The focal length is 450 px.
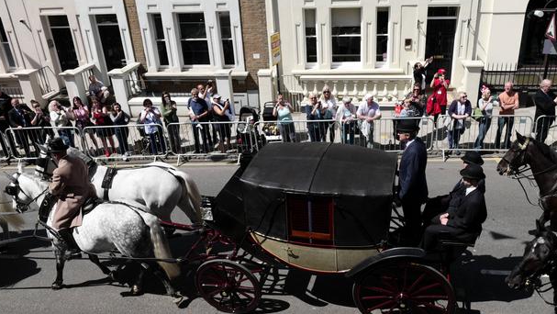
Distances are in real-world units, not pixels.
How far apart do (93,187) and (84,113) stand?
5409 mm

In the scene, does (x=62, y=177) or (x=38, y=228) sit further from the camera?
(x=38, y=228)

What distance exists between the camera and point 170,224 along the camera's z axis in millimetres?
6121

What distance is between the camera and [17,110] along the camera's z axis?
10962 mm

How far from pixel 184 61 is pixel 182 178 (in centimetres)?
958

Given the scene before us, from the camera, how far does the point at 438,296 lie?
5052 mm

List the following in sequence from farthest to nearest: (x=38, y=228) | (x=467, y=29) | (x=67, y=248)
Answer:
1. (x=467, y=29)
2. (x=38, y=228)
3. (x=67, y=248)

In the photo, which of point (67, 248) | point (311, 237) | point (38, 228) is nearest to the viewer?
point (311, 237)

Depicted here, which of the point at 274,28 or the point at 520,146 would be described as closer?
the point at 520,146

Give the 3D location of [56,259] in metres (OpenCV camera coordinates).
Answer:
(-3.21, 1.48, 6.48)

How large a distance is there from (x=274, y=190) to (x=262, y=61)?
9996 millimetres

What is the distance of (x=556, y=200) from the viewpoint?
20.7 feet

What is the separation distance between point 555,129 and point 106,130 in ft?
35.7

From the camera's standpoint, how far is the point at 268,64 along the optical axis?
14.4 metres

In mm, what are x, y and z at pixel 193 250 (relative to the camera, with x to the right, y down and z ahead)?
(-1121, 1225, 5864)

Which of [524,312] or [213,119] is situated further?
[213,119]

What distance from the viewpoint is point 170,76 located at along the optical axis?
1502 centimetres

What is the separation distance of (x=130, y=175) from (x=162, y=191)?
1.86 ft

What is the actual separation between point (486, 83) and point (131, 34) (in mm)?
11356

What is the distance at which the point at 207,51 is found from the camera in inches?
593

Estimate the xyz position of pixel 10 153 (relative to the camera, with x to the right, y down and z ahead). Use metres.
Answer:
(-6.86, -0.08, 11.50)

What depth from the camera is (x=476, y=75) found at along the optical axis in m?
12.7

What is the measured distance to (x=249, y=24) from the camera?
13899 mm
